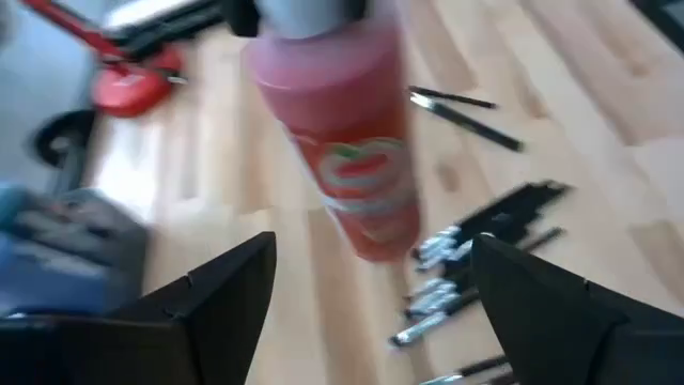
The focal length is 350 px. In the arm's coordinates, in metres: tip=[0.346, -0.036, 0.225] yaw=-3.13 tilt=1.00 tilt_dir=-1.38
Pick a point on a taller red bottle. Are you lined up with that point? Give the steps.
Taller red bottle: pixel (324, 55)
Where the gripper would land if lowered straight down: (430, 368)
Offset right in the picture ≈ -0.002 m
Offset up in the picture ≈ 0.036 m
Picture right, in the arm's axes = (cos(yaw), sin(yaw)) = (cos(-3.13), sin(-3.13)) = (-1.000, -0.012)
Picture up, in the arm's axes = (-sin(yaw), cos(yaw)) = (0.012, -1.000)
Move = offset right × picture right + offset up × picture up = -0.002 × (-1.000, -0.012) + 0.036 × (0.012, -1.000) = (0.002, -0.036) m
Target = tip + move = (0.346, -0.036) + (0.002, -0.036) = (0.348, -0.072) m
Distance to move = √(0.002² + (-0.036)²) = 0.036 m
Lined up (within 0.02 m)? 0.036 ≥ 0.02, so no
